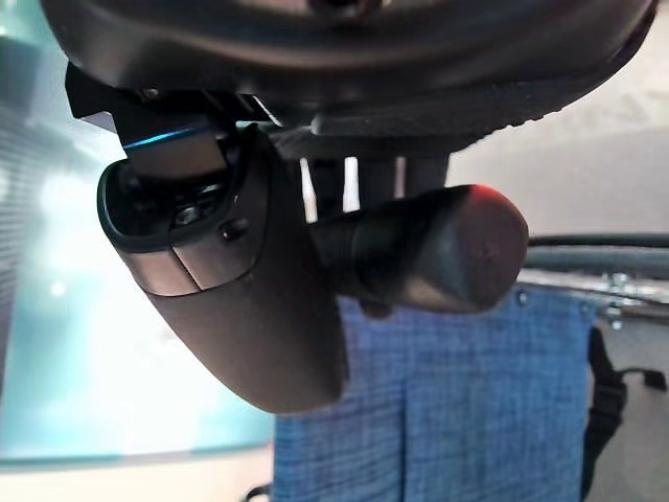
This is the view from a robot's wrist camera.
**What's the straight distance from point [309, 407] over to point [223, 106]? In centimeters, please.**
7.7

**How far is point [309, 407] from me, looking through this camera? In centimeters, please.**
8.9

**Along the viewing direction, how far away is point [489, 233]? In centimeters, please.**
8.0

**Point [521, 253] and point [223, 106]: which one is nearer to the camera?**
point [223, 106]

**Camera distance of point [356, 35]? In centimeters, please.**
4.0

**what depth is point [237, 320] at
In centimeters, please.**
6.8

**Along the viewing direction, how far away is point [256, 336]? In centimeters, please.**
7.2

